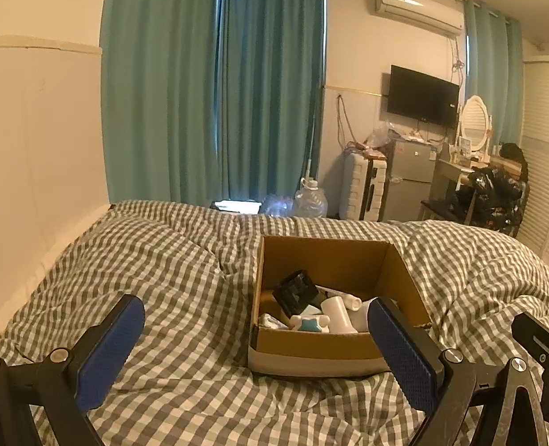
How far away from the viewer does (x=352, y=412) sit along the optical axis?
10.02 inches

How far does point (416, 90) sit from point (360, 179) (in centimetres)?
102.9

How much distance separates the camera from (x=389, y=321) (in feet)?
0.301

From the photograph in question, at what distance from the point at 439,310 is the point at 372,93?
2.198 m

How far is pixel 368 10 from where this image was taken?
1780 mm

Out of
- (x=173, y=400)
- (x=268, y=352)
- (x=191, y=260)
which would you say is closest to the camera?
(x=173, y=400)

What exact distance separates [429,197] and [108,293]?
7.503 feet

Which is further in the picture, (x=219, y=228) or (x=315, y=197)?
(x=315, y=197)

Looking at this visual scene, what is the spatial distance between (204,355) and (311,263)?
0.236m

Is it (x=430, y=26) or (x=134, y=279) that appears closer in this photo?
(x=134, y=279)

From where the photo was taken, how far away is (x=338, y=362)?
287 mm

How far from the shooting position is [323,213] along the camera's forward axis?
6.160 ft

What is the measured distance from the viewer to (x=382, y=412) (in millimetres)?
253

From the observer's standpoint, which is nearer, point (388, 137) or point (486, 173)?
point (486, 173)

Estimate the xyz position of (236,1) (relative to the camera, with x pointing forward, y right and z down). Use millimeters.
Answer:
(1845, -304, -1985)

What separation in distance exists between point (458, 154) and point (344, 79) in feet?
3.993

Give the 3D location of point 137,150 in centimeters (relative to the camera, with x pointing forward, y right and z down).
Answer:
(110.1, -62.2, -33.2)

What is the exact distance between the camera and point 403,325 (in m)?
0.086

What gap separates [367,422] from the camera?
0.243 metres

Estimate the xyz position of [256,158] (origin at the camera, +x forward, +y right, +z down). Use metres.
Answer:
(2.422, -0.155, -0.579)

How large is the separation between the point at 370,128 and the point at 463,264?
2029 millimetres

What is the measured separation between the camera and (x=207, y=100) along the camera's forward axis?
2.088 m

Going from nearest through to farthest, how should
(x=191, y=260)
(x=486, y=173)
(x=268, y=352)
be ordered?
(x=268, y=352) < (x=191, y=260) < (x=486, y=173)
